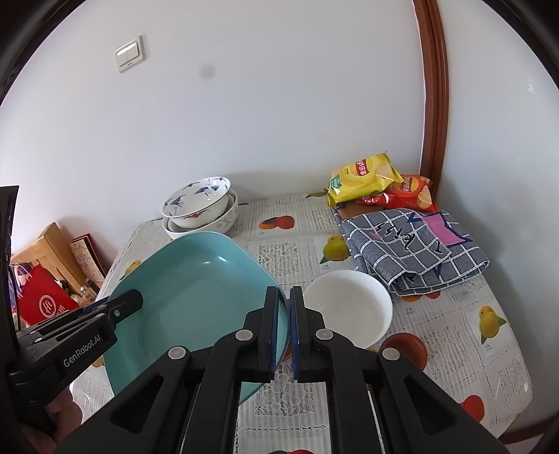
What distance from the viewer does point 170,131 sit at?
1.539 ft

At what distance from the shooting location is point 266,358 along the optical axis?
0.222 feet

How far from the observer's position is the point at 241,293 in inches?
5.96

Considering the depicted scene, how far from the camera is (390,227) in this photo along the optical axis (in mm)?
383

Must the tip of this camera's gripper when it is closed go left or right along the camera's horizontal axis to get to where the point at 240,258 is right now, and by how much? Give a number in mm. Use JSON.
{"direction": "left", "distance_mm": 33}

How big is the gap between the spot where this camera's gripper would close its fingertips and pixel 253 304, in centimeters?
2.9

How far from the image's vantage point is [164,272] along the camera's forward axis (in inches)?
6.60

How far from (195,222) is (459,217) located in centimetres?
71.2

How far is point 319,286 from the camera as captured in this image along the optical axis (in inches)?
11.66

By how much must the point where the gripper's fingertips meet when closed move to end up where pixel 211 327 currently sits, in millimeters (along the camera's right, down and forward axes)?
(-54, 28, 13)

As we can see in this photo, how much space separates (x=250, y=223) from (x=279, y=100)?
321mm

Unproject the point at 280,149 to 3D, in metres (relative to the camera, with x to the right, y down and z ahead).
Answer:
(-0.010, -0.235, 0.535)

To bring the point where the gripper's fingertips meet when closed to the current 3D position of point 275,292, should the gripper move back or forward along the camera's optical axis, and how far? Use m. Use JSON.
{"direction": "back", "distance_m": 0.020}

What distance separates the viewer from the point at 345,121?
495mm

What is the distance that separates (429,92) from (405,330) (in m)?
0.620

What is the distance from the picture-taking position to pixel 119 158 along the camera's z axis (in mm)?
485

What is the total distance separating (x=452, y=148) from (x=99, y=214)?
1.205m

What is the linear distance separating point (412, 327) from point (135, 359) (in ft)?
1.157

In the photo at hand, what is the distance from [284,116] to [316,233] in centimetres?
30.3

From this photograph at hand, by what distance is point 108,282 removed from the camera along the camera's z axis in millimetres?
423

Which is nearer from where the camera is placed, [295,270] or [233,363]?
[233,363]

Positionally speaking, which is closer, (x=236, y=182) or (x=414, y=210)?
(x=414, y=210)

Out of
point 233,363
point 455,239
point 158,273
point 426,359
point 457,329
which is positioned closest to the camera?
point 233,363

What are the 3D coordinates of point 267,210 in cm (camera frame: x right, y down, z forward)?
(-4.3, -7.2, 55.9)

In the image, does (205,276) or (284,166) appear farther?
(284,166)

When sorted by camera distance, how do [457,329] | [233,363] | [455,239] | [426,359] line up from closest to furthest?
[233,363] → [426,359] → [457,329] → [455,239]

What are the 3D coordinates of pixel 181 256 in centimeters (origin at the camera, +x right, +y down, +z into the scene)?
(-9.0, 1.6, 17.3)
